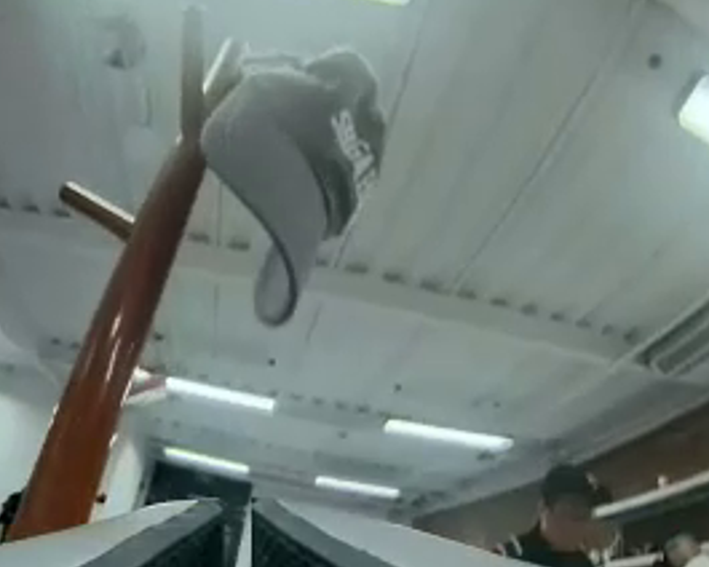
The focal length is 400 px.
How much farther off is the spot at (287,370) than the spot at (595,330)? Use m.
=> 0.68 metres
How much farther off is the spot at (445,148) than the spot at (161,4)? Use m.
=> 0.53 metres
How much farther off is the spot at (191,349) than the spot at (62,442)? Use m.
=> 3.07 metres
How much distance separates the camera from the spot at (121,153)? Use m.
=> 1.70 metres
Measure the spot at (161,4) to the spot at (595,330), straight line. Use m.
=> 3.00 metres
How long would a straight line from the spot at (191,349) to the spot at (287,370) be? Use m.
=> 0.85 metres
